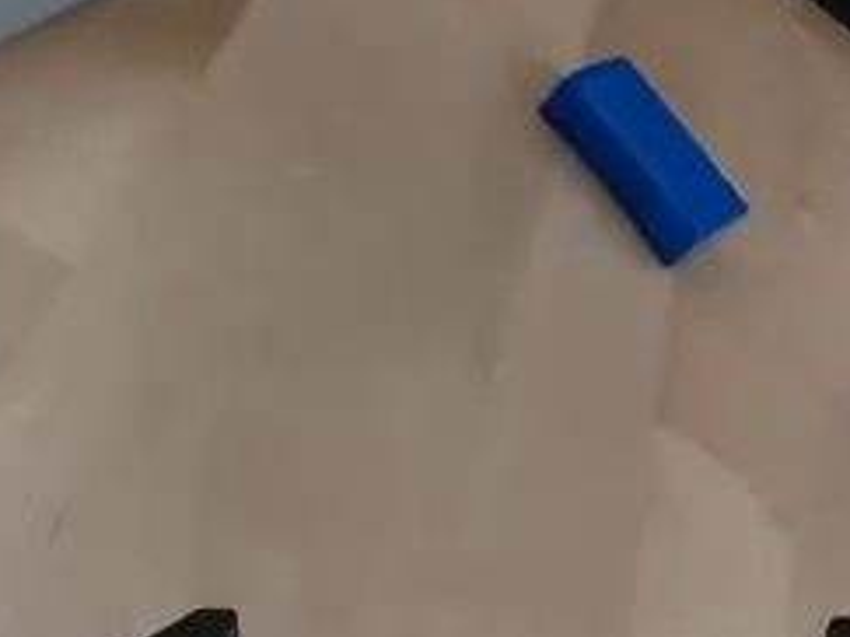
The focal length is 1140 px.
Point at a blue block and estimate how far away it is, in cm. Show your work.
Location: (610, 117)
Endpoints: (575, 74), (708, 236)
Size in pixels = sqrt((708 - 575)**2 + (236 - 74)**2) = 210 px
Actual size ~ 6.2 cm
Distance from the camera = focal length * actual size / size in pixels = 1140 * 6.2 / 210 = 33.7 cm
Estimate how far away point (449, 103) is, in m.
0.317
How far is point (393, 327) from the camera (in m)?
0.261
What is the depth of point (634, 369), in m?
0.304
